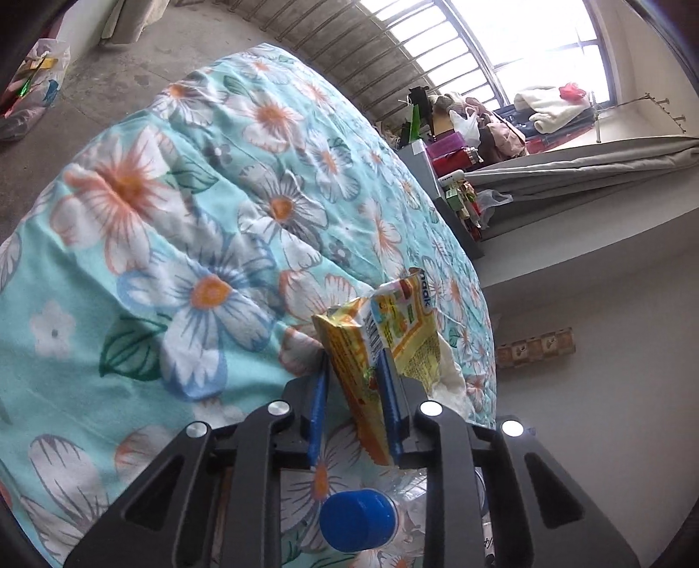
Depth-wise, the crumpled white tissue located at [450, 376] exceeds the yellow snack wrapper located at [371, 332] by 115mm.
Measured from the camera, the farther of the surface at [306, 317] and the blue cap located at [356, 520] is the surface at [306, 317].
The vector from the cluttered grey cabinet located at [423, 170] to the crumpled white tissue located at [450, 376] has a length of 912mm.
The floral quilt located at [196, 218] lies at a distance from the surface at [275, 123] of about 107mm.
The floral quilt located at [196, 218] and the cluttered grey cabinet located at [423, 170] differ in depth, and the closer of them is the floral quilt.
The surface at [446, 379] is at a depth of 231mm.
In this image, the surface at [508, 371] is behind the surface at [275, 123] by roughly 1380mm.
